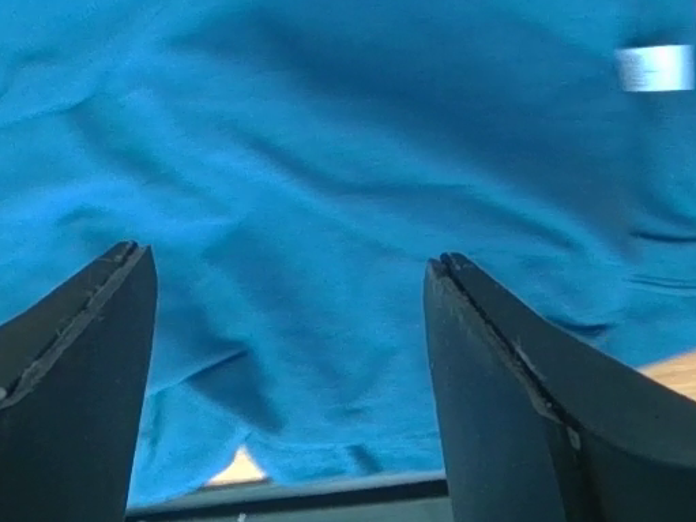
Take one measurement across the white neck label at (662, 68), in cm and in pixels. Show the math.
Actual size ≈ 2.3 cm
Edges: (620, 68), (693, 68)
Apparent size = 693 - 620 = 73 px
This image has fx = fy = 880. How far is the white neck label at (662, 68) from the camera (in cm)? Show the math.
Depth = focal length * actual size / apparent size = 880 * 2.3 / 73 = 27.7 cm
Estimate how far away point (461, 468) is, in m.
0.114
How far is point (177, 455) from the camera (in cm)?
45.8
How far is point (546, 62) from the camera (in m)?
0.290
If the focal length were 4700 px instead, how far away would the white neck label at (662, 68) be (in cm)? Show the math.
Depth = focal length * actual size / apparent size = 4700 * 2.3 / 73 = 148.1 cm
